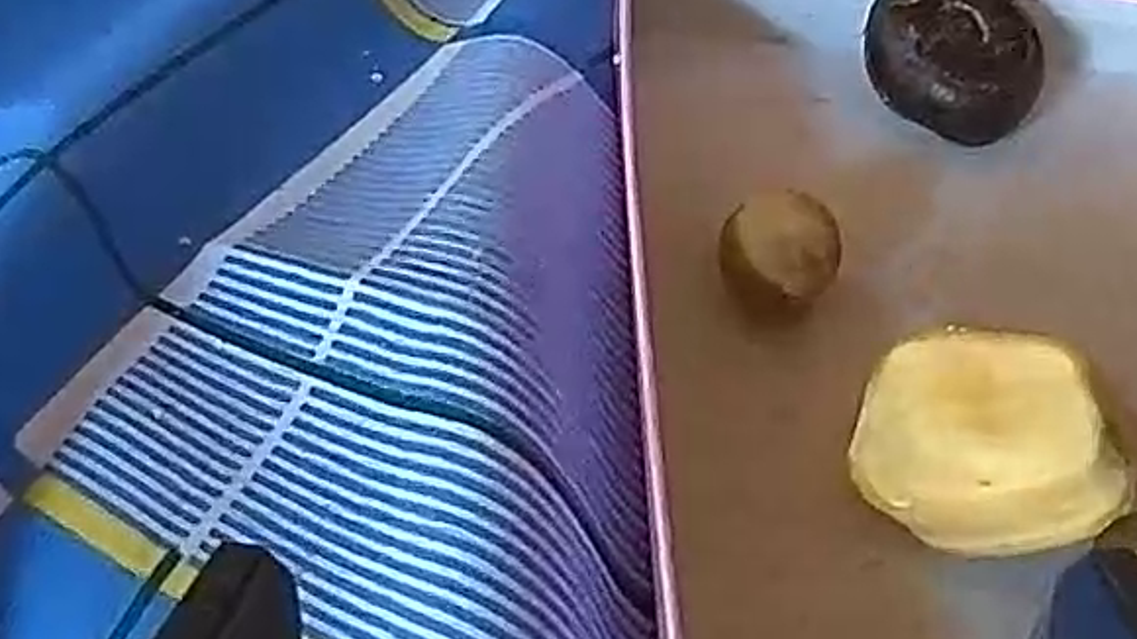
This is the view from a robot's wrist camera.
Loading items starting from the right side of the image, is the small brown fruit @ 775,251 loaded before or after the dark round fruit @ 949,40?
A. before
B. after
B
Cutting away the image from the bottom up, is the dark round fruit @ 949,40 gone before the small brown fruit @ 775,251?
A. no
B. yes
A
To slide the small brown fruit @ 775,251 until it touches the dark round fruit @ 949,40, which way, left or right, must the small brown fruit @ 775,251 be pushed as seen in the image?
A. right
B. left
A
